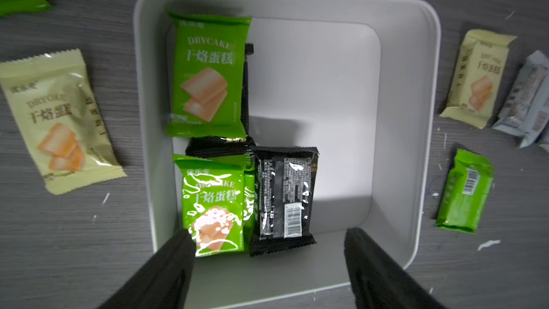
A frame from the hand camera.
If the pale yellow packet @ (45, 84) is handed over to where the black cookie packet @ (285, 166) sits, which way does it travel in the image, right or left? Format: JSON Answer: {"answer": "right"}
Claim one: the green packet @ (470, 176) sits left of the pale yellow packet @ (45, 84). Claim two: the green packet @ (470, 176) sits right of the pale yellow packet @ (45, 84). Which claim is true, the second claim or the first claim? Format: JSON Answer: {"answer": "the second claim"}
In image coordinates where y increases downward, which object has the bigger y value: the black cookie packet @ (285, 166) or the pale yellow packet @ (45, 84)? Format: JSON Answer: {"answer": "the black cookie packet"}
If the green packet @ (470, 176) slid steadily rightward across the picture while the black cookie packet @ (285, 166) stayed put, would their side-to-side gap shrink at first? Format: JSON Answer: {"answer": "no"}
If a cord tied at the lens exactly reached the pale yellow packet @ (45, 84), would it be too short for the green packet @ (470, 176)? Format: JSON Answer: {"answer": "yes"}
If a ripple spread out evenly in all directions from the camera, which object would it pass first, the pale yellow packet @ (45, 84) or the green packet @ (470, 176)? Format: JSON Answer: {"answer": "the pale yellow packet"}
